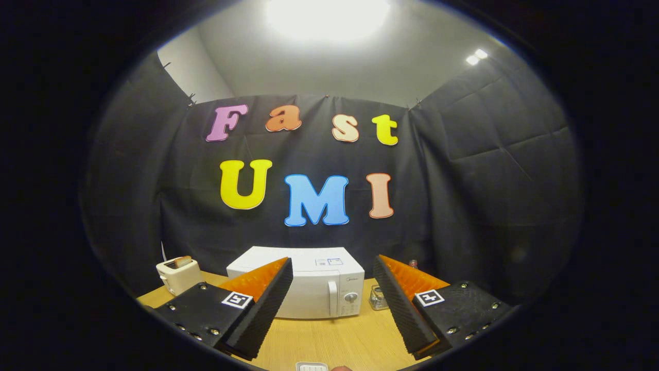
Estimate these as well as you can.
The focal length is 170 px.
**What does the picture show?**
A fisheye view past two gripper fingers shows a white appliance on a wooden table, with colorful letters on a black cloth behind it.

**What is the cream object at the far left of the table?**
It looks like a toaster.

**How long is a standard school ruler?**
About 30 centimeters

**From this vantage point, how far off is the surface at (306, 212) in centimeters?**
84.5 cm.

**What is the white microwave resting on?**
A wooden table

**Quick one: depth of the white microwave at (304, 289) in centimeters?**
37.2 cm.

